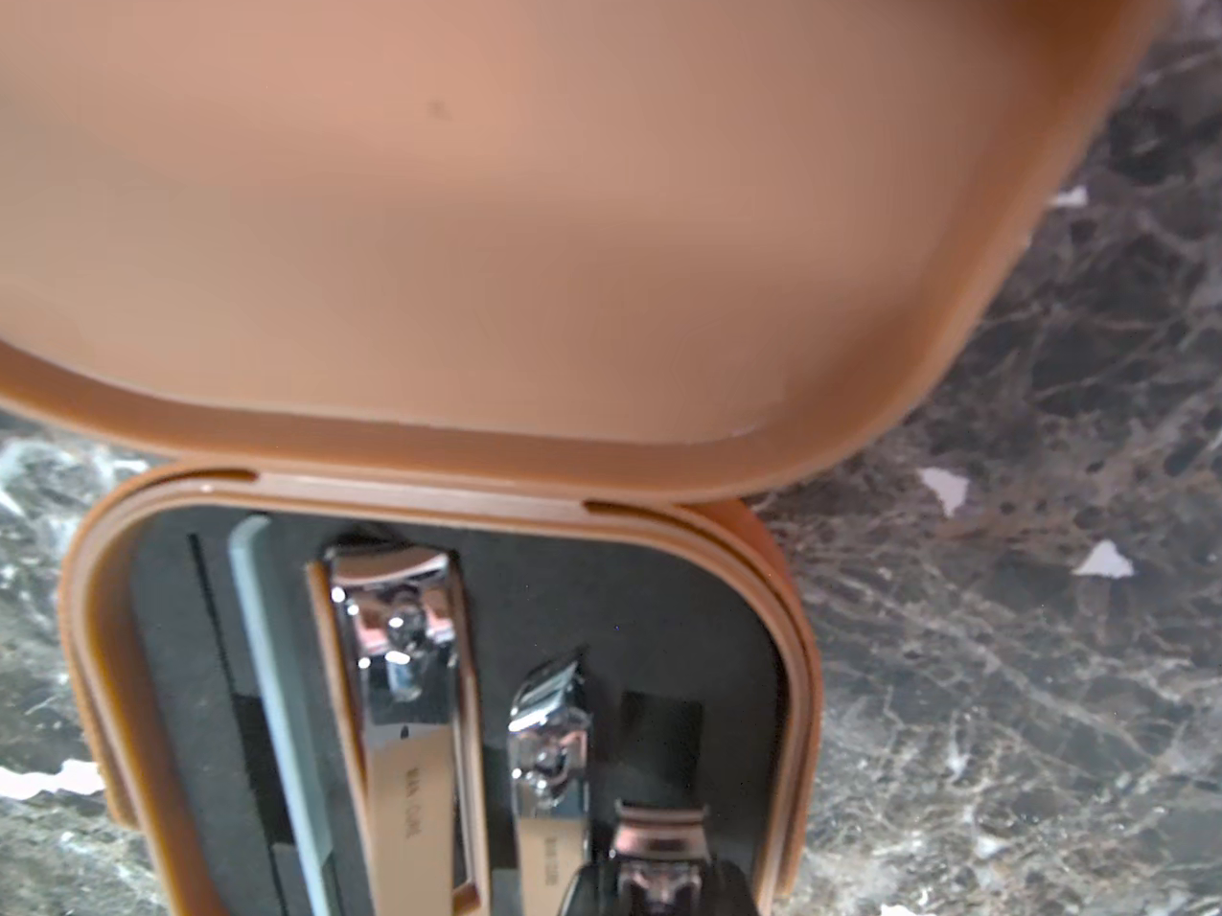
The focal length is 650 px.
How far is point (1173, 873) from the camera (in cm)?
12.4
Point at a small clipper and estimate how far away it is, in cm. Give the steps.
Pixel: (547, 728)
Edges: (512, 798), (588, 800)
Apparent span = √((588 - 512)² + (800 - 798)²) = 76 px
Actual span ≈ 1.2 cm
Distance = focal length · actual span / apparent span = 650 · 1.2 / 76 = 10.3 cm
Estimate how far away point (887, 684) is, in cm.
11.1
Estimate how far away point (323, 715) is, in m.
0.101
